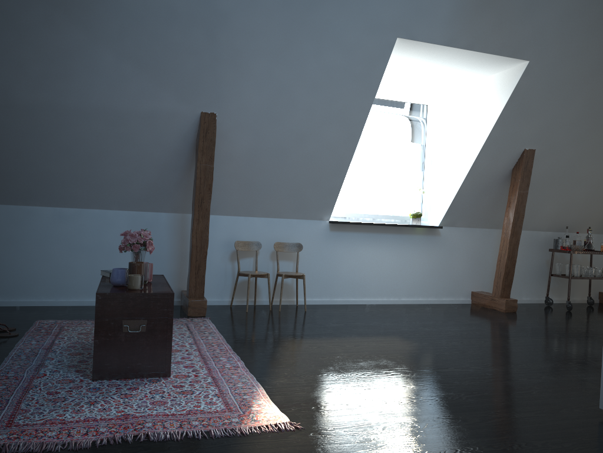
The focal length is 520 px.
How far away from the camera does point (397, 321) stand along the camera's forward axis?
16.7ft

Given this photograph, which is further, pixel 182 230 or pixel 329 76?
pixel 182 230

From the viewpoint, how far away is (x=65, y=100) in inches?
171

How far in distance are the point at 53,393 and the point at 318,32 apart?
334 centimetres

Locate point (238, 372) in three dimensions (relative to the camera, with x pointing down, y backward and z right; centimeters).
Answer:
(89, -318, -39)

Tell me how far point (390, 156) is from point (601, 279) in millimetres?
16451

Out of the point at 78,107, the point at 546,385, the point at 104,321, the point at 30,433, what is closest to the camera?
the point at 30,433

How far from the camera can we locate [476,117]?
228 inches

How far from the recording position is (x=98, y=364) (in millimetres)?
2901

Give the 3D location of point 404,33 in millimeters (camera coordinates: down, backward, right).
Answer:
(-1690, -4576, 906)

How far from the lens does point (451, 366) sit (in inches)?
140

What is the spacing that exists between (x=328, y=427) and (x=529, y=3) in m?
4.12

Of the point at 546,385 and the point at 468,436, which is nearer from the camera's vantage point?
the point at 468,436

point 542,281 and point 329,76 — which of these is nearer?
point 329,76

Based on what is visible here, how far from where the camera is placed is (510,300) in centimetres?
601

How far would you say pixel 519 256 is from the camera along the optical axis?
6803 mm

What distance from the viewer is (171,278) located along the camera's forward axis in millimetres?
5399

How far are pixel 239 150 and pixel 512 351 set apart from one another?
9.78ft

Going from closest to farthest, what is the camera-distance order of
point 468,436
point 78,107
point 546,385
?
point 468,436
point 546,385
point 78,107

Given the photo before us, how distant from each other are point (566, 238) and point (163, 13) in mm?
5336

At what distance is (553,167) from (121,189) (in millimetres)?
4832

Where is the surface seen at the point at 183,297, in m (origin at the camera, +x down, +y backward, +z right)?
(0.70, -5.16, -1.17)

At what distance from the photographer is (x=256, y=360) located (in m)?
3.48
